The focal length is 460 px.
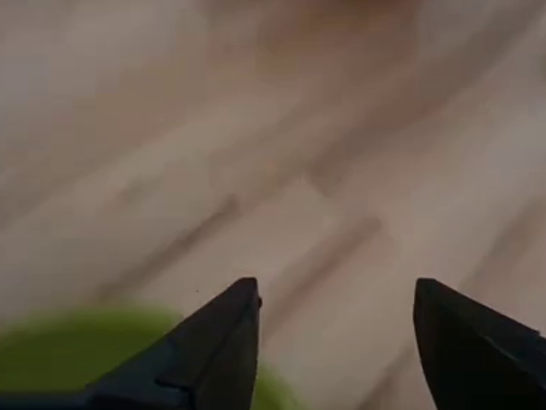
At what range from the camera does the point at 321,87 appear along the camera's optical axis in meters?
0.331

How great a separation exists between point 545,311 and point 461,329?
0.324 meters

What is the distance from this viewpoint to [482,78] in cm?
38.7

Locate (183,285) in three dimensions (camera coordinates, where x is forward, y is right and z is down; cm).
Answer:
(26.4, -5.0, 4.6)

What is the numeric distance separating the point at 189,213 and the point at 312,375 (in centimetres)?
12.2

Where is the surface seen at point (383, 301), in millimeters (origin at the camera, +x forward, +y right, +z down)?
(301, 74, 64)

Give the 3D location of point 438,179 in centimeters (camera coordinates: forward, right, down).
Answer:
(34.2, 12.6, -1.9)

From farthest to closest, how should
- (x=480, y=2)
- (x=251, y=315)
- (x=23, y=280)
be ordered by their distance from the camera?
(x=480, y=2)
(x=23, y=280)
(x=251, y=315)

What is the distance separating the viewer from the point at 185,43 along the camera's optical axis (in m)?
0.306

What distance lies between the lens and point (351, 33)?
1.157 feet

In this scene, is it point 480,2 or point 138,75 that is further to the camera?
point 480,2

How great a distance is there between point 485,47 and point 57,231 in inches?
14.57

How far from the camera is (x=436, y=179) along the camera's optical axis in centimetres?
34.1

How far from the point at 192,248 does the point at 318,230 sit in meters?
0.082

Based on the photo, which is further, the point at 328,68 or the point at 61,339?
the point at 328,68

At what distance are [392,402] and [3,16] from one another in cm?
32.7

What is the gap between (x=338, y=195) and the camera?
1.022 ft

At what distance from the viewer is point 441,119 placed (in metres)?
0.359

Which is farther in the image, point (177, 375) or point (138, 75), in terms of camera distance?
point (138, 75)

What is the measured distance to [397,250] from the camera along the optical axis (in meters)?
0.314

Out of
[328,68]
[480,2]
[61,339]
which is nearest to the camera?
[61,339]

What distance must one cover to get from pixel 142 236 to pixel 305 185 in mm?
108

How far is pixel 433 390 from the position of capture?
0.302ft
